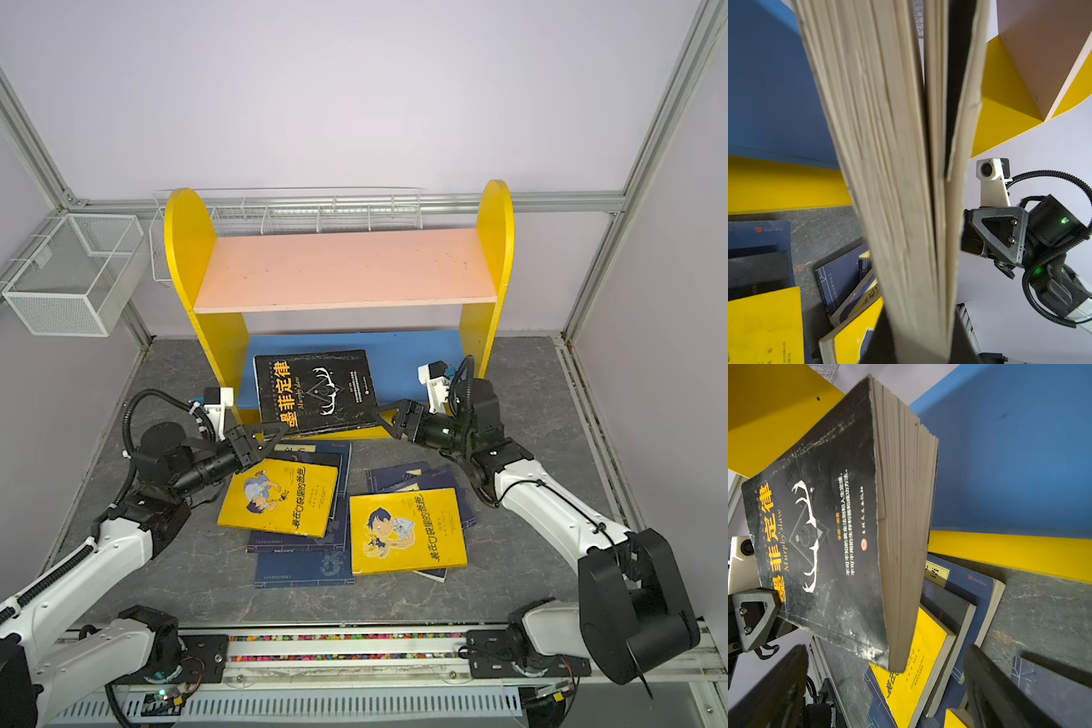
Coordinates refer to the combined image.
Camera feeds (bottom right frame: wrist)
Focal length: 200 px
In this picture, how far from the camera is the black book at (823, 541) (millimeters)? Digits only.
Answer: 139
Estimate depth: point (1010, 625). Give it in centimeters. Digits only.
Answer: 26.4
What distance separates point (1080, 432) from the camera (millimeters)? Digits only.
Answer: 135
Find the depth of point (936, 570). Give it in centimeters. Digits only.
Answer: 34.7
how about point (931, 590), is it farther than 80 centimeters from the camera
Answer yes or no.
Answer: no
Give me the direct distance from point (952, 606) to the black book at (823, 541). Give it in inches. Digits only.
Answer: 8.2
